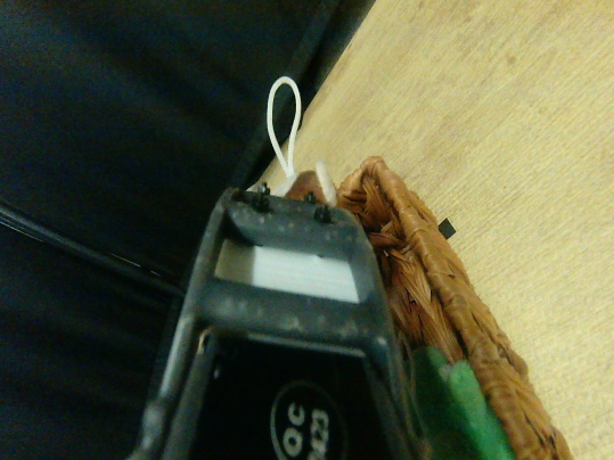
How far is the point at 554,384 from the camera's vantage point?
0.166m

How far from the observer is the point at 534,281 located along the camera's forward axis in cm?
18.4

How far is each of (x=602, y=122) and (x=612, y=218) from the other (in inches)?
1.90

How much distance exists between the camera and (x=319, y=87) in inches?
17.00

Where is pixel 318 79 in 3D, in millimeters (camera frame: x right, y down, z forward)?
(11, -182, 424)

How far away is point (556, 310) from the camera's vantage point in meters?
0.173

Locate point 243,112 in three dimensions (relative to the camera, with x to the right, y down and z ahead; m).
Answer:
(-0.083, -0.147, 0.431)

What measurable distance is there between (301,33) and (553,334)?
0.353 metres

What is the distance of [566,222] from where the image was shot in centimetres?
18.1

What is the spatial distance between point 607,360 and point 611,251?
0.044 meters

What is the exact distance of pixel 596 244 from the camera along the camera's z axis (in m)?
0.169

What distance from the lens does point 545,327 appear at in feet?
0.574

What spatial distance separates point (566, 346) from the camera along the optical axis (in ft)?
0.546

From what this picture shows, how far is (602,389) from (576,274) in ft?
0.149

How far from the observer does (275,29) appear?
378 mm

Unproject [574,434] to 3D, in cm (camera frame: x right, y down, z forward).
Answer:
(10.2, 7.8, 15.5)
